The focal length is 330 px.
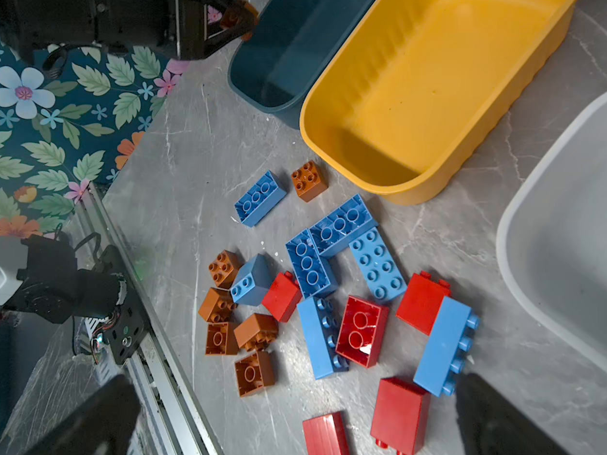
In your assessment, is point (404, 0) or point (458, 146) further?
point (404, 0)

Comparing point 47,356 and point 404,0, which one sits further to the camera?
point 47,356

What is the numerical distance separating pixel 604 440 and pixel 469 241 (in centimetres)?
13.8

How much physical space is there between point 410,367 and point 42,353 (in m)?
0.675

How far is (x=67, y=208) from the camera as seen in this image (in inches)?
29.06

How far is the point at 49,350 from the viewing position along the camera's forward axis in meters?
0.590

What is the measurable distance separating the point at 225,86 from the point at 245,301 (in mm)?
366

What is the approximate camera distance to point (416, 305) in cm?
27.8

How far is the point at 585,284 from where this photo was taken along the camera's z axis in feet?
0.785

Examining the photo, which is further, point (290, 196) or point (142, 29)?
point (290, 196)

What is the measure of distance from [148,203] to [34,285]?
21.7 centimetres

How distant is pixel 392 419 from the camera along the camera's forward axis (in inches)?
9.87

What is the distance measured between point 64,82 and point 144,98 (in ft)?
0.504

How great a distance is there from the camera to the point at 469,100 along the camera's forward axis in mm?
314

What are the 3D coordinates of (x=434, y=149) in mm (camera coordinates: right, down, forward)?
(126, -71, 319)

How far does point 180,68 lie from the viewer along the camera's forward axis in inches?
28.52

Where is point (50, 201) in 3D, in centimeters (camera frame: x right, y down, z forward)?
(-58.2, -5.7, 71.0)

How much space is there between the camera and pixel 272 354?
35.2cm

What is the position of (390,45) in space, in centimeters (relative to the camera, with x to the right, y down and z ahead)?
(9.4, -18.6, 35.0)

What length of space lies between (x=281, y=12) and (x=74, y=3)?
27.8 cm

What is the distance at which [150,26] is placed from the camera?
0.868 ft

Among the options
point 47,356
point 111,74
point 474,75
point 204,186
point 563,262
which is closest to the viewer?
point 563,262

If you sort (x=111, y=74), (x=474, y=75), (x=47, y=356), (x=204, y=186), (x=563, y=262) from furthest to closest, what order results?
(x=111, y=74) → (x=47, y=356) → (x=204, y=186) → (x=474, y=75) → (x=563, y=262)
